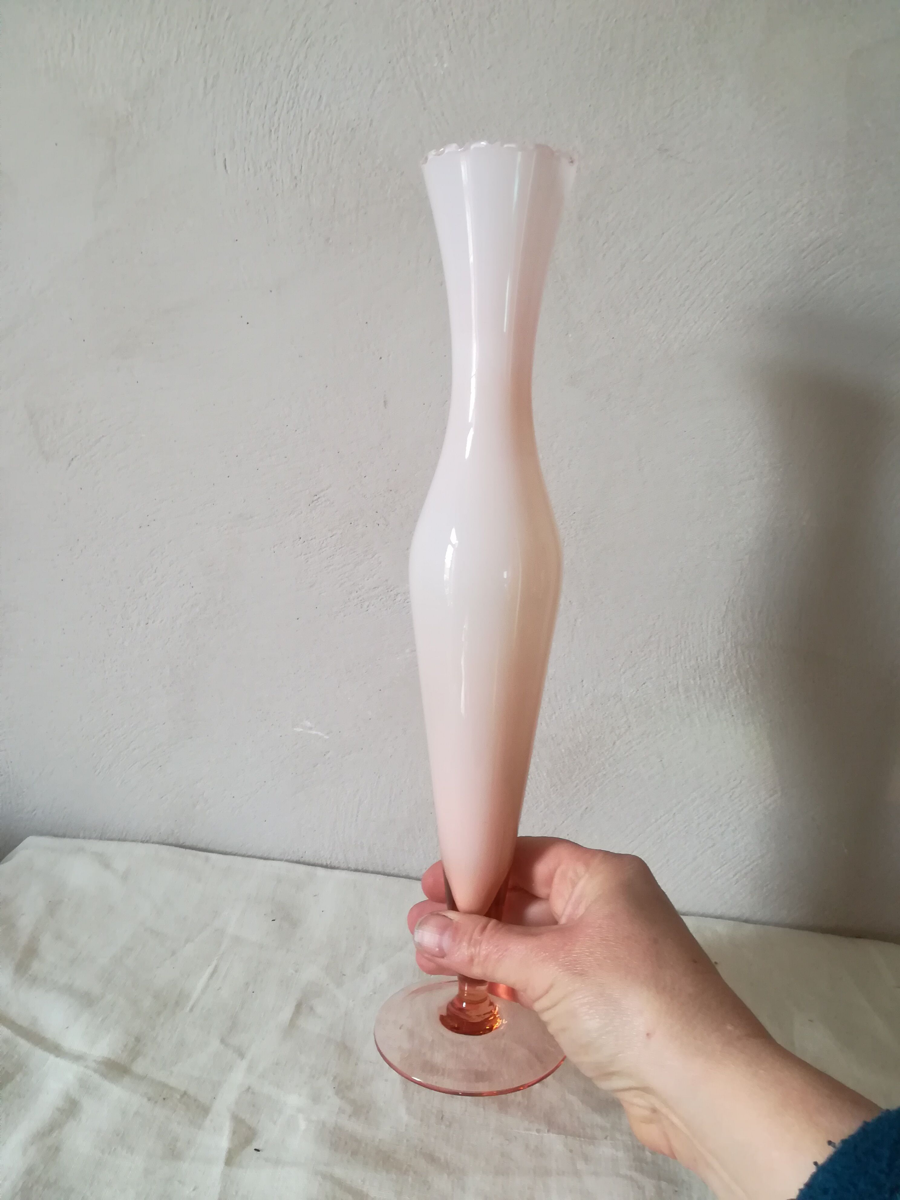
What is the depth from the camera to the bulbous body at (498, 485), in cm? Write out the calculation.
Opposite edges: (494, 144), (474, 909)
Actual size parallel to the image plane ≈ 27.3 cm
Apparent size = √((494 - 474)² + (909 - 144)²) = 765 px
Focal length ≈ 900 px
Depth = focal length × actual size / apparent size = 900 × 27.3 / 765 = 32.1 cm
